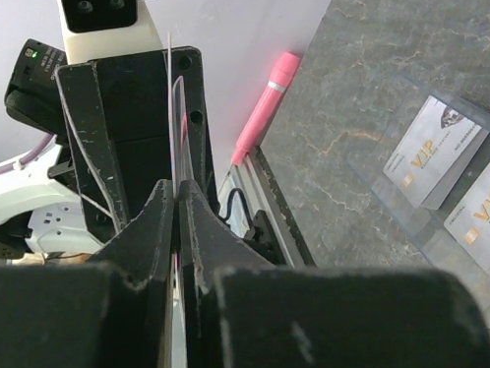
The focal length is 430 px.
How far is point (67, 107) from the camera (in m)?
0.230
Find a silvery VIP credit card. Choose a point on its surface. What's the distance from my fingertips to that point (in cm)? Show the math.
Where the fingertips would meet: at (178, 188), depth ≈ 14.9 cm
Silvery VIP credit card: at (443, 138), depth ≈ 34.5 cm
Forward = object depth - fingertip depth = 34.5 - 14.9 = 19.6 cm
Right of the fingertips ≈ 21.5 cm
Down from the fingertips ≈ -1.8 cm
Distance = sqrt(forward^2 + right^2 + down^2) = sqrt(19.6^2 + 21.5^2 + (-1.8)^2) = 29.1 cm
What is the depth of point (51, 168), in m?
0.410
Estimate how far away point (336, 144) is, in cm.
54.0
